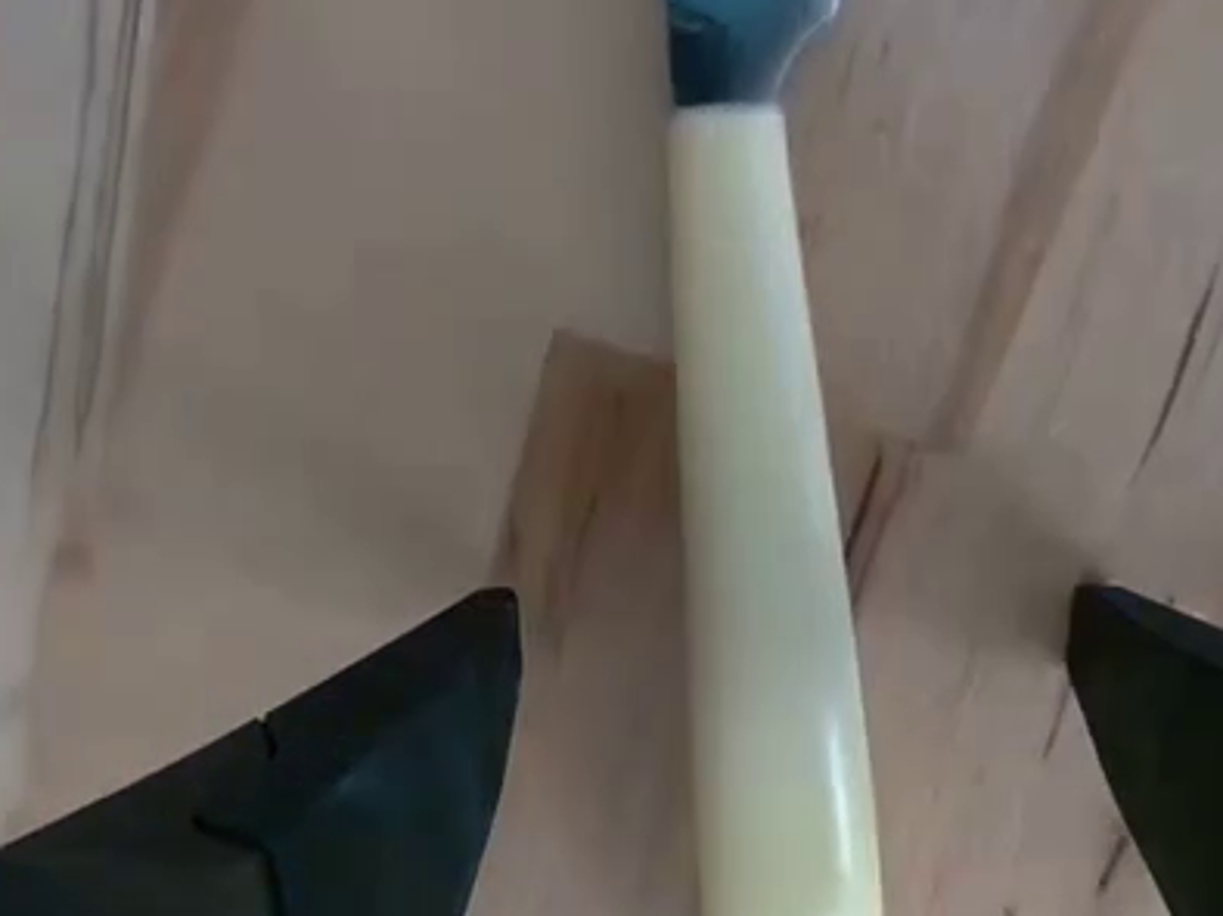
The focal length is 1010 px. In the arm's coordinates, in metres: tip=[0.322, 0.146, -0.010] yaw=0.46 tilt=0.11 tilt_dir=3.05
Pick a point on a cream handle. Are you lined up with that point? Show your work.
Cream handle: pixel (765, 666)
Spot straight below the gripper: (814, 624)
Offset right in the picture: about -0.005 m
Offset up in the picture: about 0.001 m
Picture right, in the arm's axes = (cos(yaw), sin(yaw)) = (cos(0.46), sin(0.46)) = (0.896, 0.444)
Picture up, in the arm's axes = (-sin(yaw), cos(yaw)) = (-0.444, 0.896)
Move = offset right * picture right + offset up * picture up = -0.005 * (0.896, 0.444) + 0.001 * (-0.444, 0.896) = (-0.005, -0.001) m
New position = tip + move = (0.322, 0.146) + (-0.005, -0.001) = (0.317, 0.145) m
Length of the move = sqrt((-0.005)^2 + (-0.001)^2) = 0.005 m
Lined up (within 0.02 m)? 0.005 < 0.02, so yes
